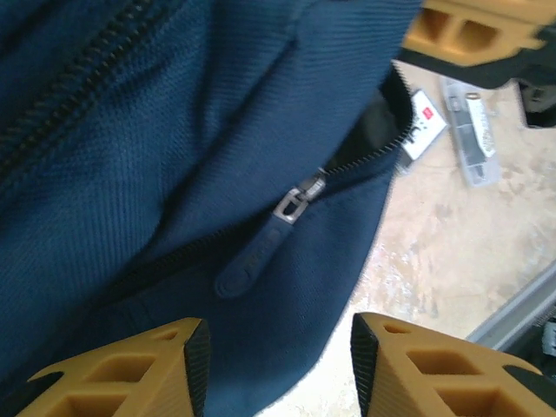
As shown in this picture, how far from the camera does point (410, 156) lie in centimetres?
33.1

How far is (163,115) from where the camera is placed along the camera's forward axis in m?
0.066

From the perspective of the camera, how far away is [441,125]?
35.4 cm

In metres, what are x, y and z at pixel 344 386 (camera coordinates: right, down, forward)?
(0.058, 0.149, 0.279)

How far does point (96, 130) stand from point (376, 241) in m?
0.286

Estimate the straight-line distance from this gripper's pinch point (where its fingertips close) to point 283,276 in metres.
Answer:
0.020

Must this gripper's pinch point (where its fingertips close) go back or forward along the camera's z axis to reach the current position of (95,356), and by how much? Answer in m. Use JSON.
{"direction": "back", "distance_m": 0.024}

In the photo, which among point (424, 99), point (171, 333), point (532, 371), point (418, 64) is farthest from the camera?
point (424, 99)

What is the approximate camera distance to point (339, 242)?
110mm

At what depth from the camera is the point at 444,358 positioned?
71 mm

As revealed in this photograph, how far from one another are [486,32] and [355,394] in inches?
11.09

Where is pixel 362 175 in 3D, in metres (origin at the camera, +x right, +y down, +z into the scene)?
(0.027, -0.009, 0.104)

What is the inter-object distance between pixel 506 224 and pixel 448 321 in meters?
0.142

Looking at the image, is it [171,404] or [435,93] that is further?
[435,93]

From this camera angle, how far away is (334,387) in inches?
10.85

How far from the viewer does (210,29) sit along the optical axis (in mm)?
64

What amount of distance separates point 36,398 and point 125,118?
5.1cm

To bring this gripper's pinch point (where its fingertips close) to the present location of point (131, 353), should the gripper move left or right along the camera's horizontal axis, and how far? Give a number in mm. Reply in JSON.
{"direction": "left", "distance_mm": 31}

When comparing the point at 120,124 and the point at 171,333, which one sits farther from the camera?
the point at 171,333

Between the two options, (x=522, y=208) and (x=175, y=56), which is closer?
(x=175, y=56)

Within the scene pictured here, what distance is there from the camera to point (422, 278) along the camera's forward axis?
0.326m

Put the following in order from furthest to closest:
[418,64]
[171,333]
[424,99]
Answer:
[424,99] > [418,64] > [171,333]

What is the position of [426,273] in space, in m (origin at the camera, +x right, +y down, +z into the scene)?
(0.148, 0.065, 0.329)

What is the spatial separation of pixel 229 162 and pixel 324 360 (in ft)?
0.810

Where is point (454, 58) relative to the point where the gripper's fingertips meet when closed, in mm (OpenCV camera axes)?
(50, -76, 0)

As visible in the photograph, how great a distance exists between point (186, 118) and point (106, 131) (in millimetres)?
16

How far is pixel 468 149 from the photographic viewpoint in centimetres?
36.5
